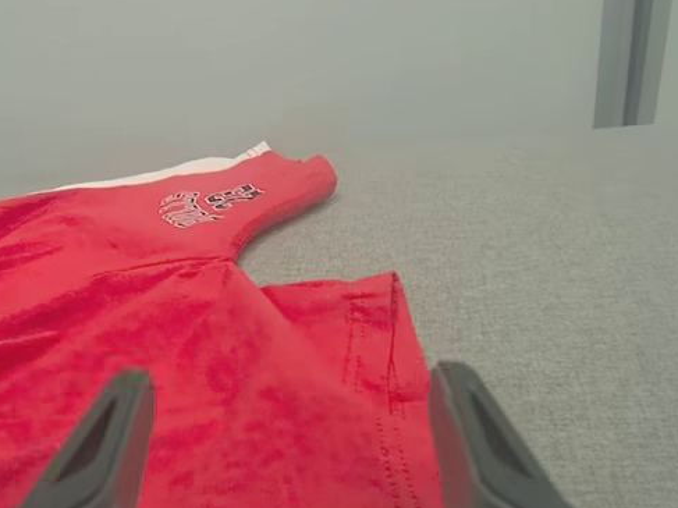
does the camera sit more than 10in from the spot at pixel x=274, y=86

Yes.

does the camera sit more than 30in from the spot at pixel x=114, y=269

No.

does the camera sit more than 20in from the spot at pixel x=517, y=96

Yes.

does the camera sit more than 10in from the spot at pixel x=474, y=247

Yes.

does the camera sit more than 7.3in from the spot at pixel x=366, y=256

Yes.

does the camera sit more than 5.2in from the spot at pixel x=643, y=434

Yes.

